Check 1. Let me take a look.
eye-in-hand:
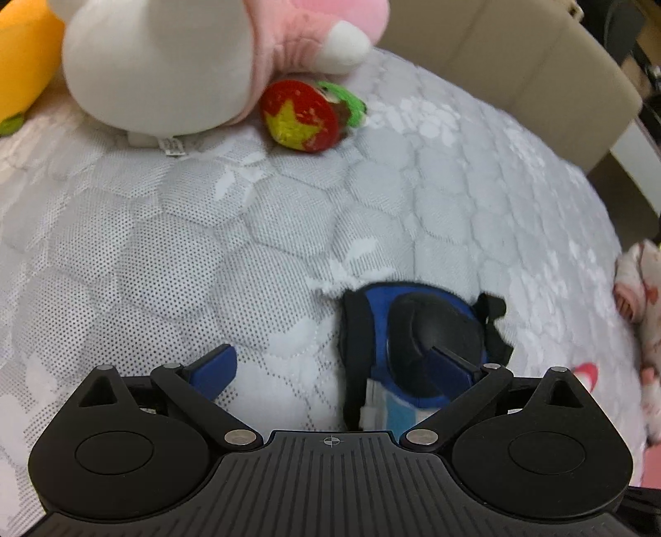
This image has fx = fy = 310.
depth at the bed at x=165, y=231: 19 centimetres
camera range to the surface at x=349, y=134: 30 centimetres
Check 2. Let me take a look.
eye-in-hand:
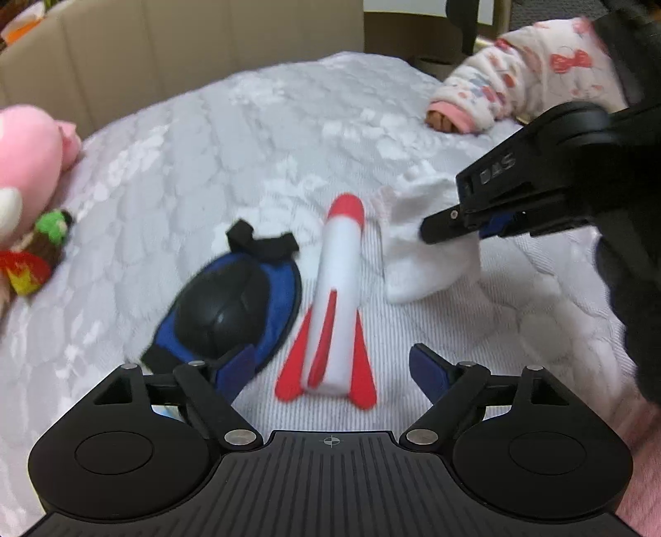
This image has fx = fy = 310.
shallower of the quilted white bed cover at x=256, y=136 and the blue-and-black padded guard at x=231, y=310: the blue-and-black padded guard
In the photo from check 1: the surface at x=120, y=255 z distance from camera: 17 centimetres
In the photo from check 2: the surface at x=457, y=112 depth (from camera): 35 centimetres
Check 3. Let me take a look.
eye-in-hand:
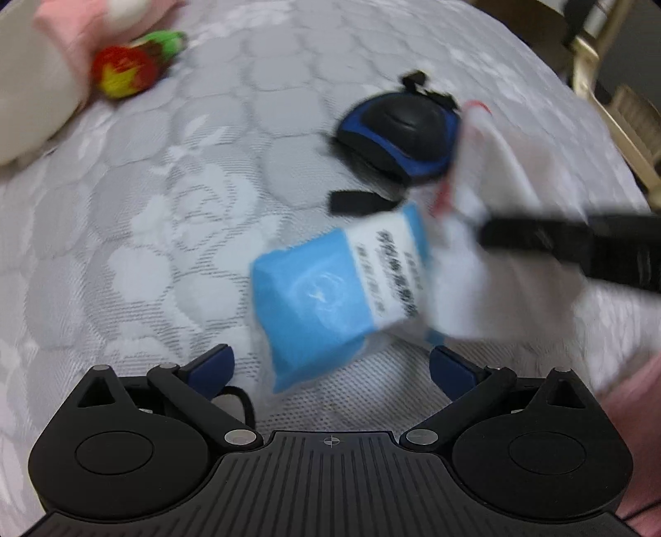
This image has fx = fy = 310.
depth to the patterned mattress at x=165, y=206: 19 centimetres
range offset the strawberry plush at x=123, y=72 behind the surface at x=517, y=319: 6 centimetres
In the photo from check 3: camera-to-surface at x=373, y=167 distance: 22 centimetres
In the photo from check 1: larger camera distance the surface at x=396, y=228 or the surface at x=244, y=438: the surface at x=396, y=228
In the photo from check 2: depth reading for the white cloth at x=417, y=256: 21 centimetres
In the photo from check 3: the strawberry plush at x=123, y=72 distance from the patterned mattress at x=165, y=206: 16 centimetres
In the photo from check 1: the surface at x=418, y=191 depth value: 29 centimetres
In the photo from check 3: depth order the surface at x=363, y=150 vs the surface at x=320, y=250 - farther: the surface at x=363, y=150
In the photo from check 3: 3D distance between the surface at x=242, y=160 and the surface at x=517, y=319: 20 centimetres
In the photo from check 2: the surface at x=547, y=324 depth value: 20 centimetres
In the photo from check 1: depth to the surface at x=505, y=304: 23 centimetres
